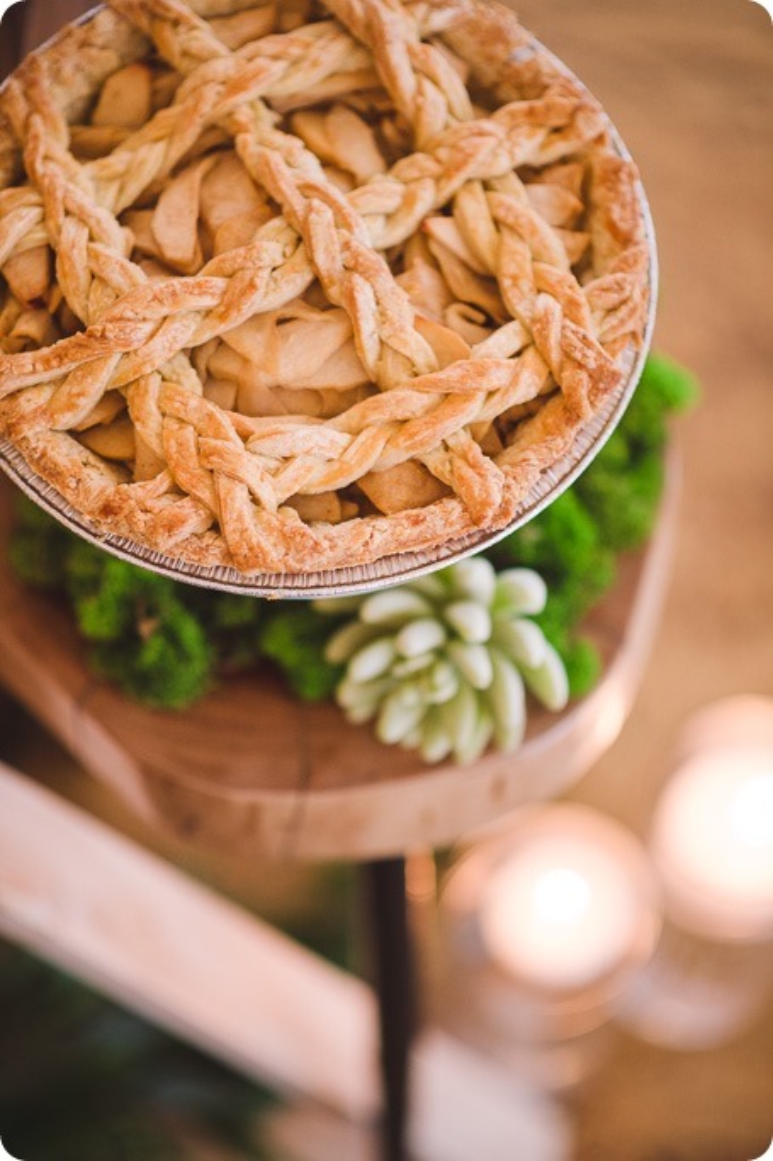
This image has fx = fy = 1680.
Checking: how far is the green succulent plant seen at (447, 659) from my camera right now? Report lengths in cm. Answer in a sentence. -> In camera coordinates, the green succulent plant seen at (447, 659) has a depth of 59.8 cm.
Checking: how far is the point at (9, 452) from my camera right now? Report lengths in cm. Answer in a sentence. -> In camera coordinates, the point at (9, 452) has a depth of 52.8 cm.
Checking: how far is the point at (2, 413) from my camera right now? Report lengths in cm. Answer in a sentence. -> In camera coordinates, the point at (2, 413) has a depth of 52.7 cm.
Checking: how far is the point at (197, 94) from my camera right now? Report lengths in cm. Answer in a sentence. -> In camera coordinates, the point at (197, 94) has a depth of 54.3 cm.
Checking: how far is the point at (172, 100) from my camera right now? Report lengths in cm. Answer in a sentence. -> In camera coordinates, the point at (172, 100) has a depth of 55.3 cm.
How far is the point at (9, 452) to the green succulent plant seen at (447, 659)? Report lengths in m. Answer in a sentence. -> The 3D distance between the point at (9, 452) and the green succulent plant seen at (447, 659) comes to 0.172 m.
